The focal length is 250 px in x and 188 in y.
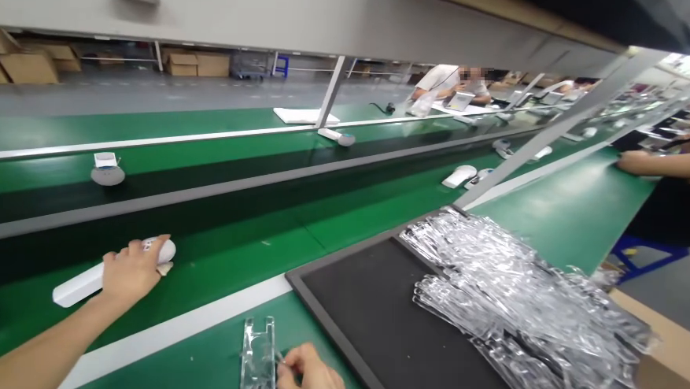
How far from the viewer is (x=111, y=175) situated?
0.47 m

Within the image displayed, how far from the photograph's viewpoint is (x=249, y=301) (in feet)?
1.25

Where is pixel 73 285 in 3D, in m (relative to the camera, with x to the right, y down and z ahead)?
(-0.397, 0.182, 0.284)

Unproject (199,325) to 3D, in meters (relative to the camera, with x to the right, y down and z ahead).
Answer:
(-0.212, 0.258, 0.333)

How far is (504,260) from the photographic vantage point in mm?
608

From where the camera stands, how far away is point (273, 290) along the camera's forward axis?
1.356 feet

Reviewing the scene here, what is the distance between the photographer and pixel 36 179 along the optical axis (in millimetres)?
461

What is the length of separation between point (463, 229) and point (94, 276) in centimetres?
73.4

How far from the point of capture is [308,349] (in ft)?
1.03

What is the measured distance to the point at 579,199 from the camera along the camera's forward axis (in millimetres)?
1187

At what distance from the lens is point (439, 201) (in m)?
0.86

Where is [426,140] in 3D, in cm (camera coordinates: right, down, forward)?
(70.4, -66.1, 244.3)

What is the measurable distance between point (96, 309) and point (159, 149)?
0.60 metres

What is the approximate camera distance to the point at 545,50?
11.53 inches
